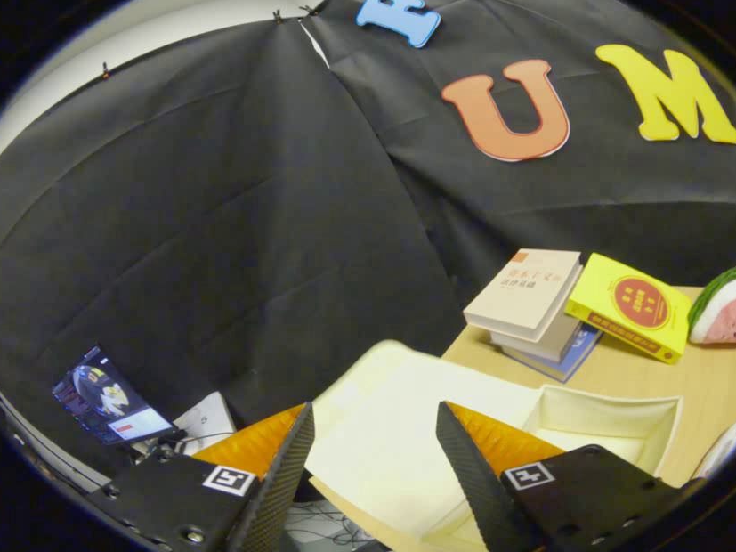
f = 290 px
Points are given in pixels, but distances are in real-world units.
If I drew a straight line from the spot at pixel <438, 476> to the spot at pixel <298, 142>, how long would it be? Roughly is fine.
Roughly 99 centimetres.
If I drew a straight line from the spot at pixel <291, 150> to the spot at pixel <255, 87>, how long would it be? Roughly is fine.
Roughly 31 centimetres.
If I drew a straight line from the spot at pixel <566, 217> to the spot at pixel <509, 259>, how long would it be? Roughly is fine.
Roughly 26 centimetres.
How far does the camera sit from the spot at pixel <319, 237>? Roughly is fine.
Roughly 83 centimetres.
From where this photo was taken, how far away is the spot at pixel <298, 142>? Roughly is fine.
Roughly 76 centimetres.
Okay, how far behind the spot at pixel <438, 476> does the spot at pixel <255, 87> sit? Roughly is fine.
Roughly 33 centimetres.
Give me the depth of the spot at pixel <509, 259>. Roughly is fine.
Roughly 82 centimetres.
